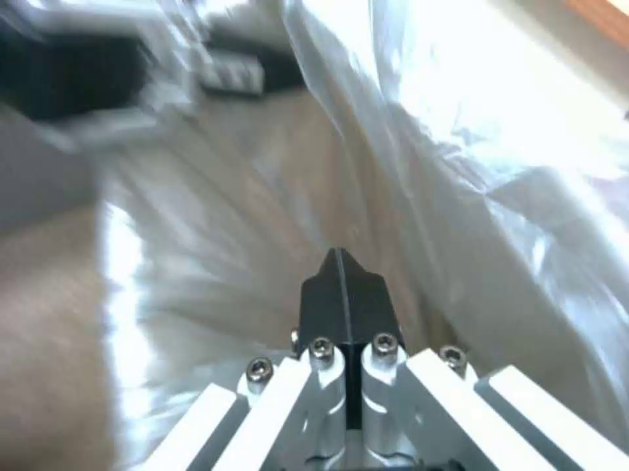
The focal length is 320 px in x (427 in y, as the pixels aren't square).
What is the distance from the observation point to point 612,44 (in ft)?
0.667

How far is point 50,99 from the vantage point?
0.115m

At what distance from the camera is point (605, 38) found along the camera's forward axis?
20.5 centimetres
